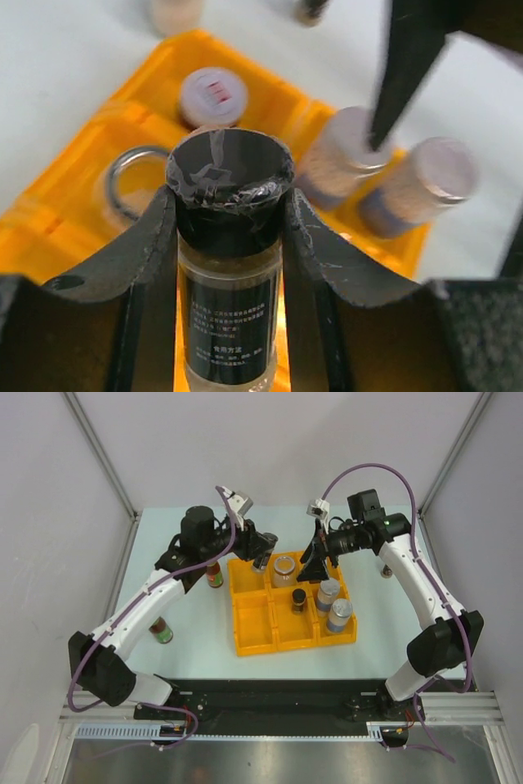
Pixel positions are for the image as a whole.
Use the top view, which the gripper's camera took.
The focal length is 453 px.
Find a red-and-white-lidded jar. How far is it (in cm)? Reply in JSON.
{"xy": [212, 97], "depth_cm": 41.4}
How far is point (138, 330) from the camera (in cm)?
6.4
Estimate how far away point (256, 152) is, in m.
0.15
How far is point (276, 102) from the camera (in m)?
0.48
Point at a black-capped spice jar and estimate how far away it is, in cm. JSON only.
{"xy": [227, 316], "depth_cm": 14.6}
